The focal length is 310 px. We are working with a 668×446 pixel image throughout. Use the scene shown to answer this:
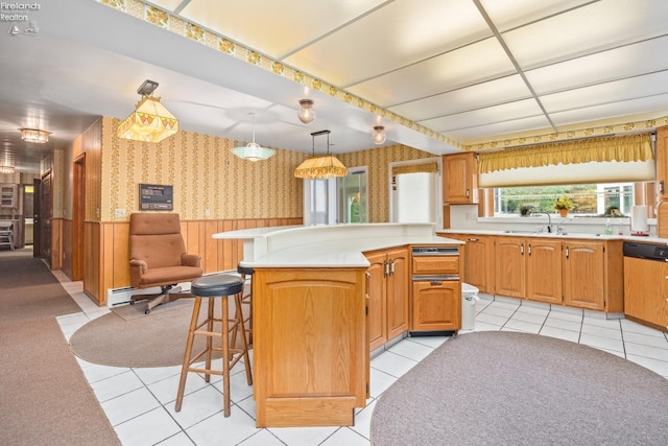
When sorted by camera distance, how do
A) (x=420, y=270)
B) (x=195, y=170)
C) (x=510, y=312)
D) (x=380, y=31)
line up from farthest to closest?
(x=195, y=170), (x=510, y=312), (x=420, y=270), (x=380, y=31)

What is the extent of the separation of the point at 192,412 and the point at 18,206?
485 inches

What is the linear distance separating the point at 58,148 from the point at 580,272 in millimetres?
8827

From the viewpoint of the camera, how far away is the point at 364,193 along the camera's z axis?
6.53 meters

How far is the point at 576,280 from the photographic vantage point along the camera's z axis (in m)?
3.74

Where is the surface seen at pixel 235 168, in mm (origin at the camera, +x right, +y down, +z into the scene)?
(-1792, -986, 5715)

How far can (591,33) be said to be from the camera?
208 cm

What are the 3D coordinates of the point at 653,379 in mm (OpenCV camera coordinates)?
(2269, 1110, 2230)

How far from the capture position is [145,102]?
2.86 meters

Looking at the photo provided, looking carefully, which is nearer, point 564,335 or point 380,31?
point 380,31

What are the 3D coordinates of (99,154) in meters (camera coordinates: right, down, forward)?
(-3.08, -0.91, 4.14)

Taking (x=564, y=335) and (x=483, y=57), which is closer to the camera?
(x=483, y=57)

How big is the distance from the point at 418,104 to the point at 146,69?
264 cm

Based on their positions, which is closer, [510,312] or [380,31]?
[380,31]

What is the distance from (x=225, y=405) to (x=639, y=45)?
3629 mm

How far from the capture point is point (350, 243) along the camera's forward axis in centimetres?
288

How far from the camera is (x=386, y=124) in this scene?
372 cm

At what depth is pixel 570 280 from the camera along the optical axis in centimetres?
378

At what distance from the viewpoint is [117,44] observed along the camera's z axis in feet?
6.27

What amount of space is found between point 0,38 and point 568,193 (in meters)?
6.27

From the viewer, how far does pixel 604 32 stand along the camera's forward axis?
2068 mm

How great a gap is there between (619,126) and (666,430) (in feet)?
11.6

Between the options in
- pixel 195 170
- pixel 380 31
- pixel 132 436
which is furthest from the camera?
pixel 195 170
